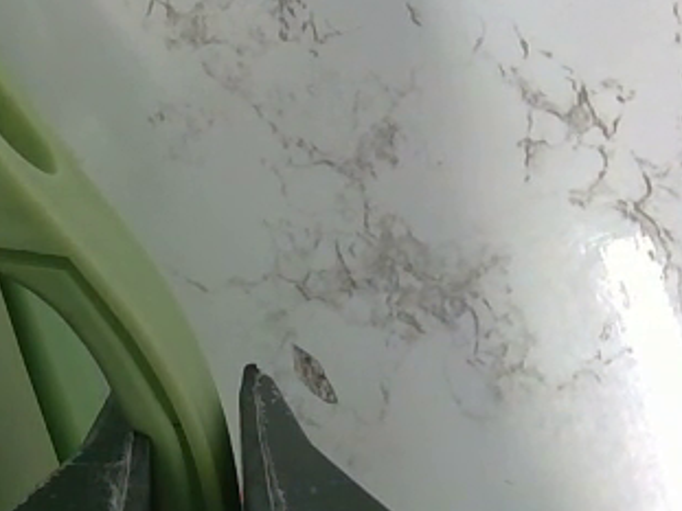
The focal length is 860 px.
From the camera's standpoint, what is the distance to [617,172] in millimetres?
165

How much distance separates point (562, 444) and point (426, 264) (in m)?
0.044

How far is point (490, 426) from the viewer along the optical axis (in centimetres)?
17.6

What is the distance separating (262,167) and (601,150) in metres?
0.065

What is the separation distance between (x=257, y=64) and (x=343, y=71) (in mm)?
18

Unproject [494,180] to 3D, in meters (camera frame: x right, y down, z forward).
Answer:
(0.029, -0.014, 0.169)

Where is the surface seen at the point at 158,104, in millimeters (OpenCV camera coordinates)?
(-39, -32, 179)

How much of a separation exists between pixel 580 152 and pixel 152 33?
0.088 meters

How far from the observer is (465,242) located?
0.172 meters

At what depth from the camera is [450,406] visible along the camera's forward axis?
0.581ft

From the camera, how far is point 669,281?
0.166 m

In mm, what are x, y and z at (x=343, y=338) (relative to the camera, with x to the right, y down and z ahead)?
(0, 17, 179)

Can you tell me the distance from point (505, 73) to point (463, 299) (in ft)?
0.143

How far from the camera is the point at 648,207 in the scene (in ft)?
0.542

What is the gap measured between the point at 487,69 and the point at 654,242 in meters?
0.044

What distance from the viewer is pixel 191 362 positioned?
11.9cm

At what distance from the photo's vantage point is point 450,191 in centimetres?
17.1

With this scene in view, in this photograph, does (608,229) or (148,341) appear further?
(608,229)

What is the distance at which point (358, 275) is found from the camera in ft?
0.580

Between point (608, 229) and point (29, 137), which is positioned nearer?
point (29, 137)

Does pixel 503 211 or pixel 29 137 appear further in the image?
pixel 503 211
